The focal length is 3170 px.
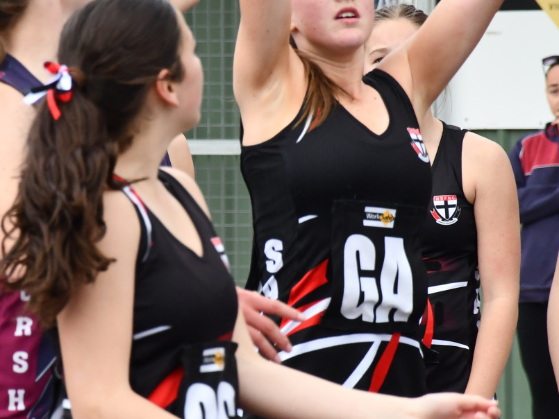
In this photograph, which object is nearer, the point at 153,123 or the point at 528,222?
the point at 153,123

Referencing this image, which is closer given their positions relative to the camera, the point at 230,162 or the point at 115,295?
the point at 115,295

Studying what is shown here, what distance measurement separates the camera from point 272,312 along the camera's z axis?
590 centimetres

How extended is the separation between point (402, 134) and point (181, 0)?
3.48ft

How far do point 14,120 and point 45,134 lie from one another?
736 millimetres

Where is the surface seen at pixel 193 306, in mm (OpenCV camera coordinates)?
(-139, 157, 5102)

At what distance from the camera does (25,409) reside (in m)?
6.01

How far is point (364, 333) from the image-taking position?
23.0 feet

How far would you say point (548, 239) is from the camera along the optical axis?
1472 cm

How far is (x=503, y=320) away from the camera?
26.6 feet

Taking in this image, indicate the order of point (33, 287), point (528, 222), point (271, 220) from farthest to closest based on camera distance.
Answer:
1. point (528, 222)
2. point (271, 220)
3. point (33, 287)

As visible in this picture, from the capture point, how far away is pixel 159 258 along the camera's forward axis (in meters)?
5.10

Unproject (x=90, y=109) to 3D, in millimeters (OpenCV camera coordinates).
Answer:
(-304, -160, 5089)

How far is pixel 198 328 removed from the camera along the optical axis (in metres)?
5.13

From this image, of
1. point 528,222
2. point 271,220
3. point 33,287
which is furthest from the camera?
point 528,222

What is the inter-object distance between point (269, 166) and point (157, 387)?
210 cm

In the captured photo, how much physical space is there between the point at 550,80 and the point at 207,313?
10176mm

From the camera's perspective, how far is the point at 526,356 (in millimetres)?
15111

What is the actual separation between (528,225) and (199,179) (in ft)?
7.92

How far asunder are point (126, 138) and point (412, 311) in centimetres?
199

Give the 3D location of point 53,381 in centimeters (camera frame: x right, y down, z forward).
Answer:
(-42, 32, 590)

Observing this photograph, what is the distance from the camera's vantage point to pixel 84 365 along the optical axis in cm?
493

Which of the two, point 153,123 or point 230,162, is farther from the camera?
point 230,162
